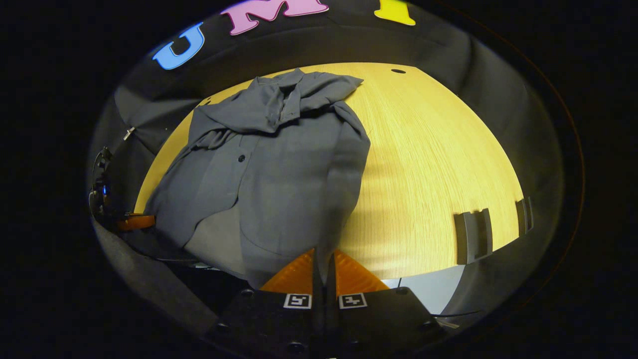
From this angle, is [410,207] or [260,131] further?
[260,131]

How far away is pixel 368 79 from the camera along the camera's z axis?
0.367 m

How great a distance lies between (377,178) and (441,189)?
0.311ft

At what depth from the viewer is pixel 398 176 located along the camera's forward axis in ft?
0.632

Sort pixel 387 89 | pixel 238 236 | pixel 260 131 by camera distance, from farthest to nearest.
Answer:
1. pixel 387 89
2. pixel 260 131
3. pixel 238 236

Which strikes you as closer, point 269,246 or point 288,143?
point 269,246

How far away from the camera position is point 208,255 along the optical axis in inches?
5.75

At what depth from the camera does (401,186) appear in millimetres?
185

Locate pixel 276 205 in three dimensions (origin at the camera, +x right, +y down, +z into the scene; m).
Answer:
(-0.048, 0.027, 0.171)

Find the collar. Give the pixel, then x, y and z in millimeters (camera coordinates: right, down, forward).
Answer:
[279, 97], at (-78, -187, 259)

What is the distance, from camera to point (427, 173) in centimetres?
18.5

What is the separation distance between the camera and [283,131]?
23.6cm

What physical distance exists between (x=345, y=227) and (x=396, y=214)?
0.205 ft

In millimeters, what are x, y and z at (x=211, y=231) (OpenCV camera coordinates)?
(-142, 71, 165)

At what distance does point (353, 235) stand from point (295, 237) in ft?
0.206

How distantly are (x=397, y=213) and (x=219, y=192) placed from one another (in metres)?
0.240

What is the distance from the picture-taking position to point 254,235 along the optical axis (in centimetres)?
15.4

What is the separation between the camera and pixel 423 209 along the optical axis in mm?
162
